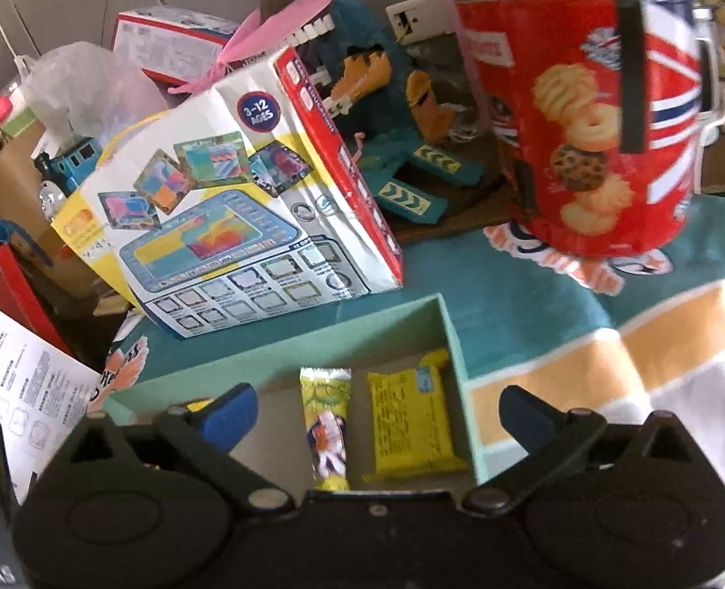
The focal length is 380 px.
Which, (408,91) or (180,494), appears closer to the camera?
(180,494)

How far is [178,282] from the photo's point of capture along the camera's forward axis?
0.359 m

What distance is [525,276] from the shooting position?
28.6cm

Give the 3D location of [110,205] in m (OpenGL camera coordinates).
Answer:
(-0.231, 0.081, -0.281)

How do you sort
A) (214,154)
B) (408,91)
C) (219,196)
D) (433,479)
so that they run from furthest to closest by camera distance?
(408,91) → (219,196) → (214,154) → (433,479)

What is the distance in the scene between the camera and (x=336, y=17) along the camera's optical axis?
39.1 cm

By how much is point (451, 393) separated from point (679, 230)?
9.74 inches

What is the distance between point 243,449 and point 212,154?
0.784 ft

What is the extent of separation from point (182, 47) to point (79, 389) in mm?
618

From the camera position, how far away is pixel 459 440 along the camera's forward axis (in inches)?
8.43

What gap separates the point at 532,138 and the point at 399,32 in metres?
0.527

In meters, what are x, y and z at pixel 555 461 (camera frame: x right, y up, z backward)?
(0.038, -0.033, -0.062)

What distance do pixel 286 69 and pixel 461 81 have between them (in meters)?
0.457

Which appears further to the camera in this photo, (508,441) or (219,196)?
(219,196)

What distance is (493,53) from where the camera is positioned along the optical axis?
20.2 centimetres

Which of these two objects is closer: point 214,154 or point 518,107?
point 518,107

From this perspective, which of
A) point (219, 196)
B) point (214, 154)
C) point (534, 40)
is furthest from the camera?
point (219, 196)

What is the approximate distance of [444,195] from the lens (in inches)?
15.01

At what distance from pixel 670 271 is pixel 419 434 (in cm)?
22.8

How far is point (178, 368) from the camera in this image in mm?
418

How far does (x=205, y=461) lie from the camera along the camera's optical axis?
6.6 centimetres

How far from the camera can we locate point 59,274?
632 millimetres

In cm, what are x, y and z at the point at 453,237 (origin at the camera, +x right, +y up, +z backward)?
(8.9, 5.5, -35.7)
